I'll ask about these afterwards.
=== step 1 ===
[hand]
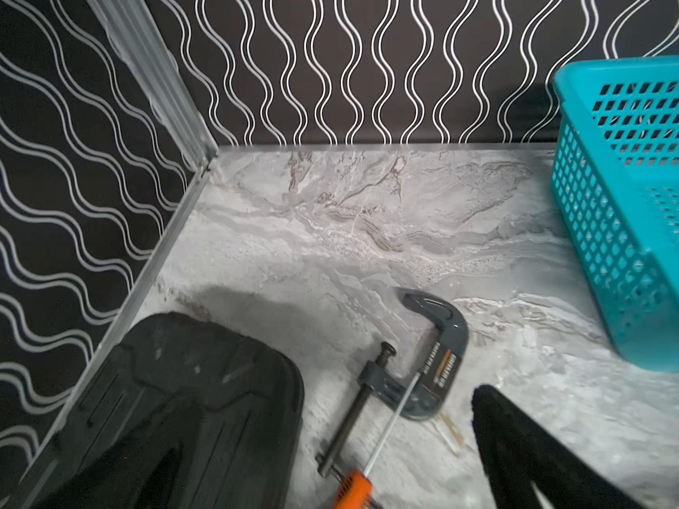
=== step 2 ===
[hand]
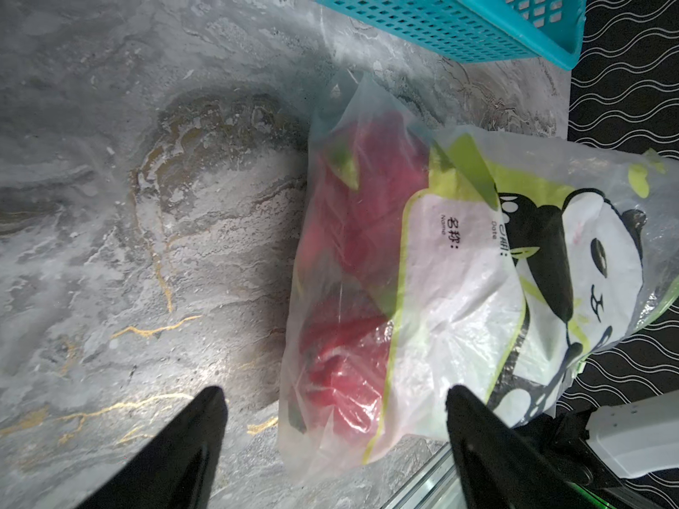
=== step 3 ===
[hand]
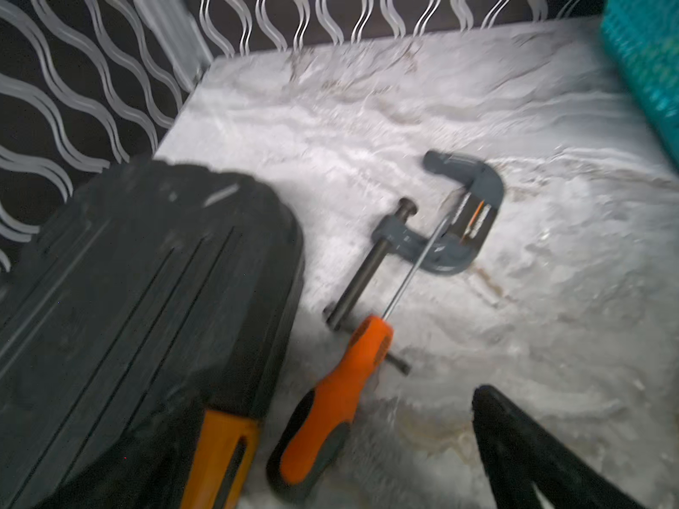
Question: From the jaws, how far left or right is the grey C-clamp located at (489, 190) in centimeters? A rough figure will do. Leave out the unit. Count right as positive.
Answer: +10

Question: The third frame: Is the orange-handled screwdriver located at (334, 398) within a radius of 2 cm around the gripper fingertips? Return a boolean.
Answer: False

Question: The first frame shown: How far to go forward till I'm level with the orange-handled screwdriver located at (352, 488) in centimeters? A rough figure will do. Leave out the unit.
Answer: 3

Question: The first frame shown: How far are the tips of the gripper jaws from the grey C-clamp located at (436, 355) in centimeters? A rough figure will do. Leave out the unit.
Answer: 16

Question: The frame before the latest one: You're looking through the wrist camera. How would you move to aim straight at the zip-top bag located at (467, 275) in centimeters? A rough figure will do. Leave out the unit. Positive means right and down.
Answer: [+6, -1]

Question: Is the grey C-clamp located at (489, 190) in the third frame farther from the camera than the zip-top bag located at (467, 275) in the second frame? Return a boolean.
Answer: True

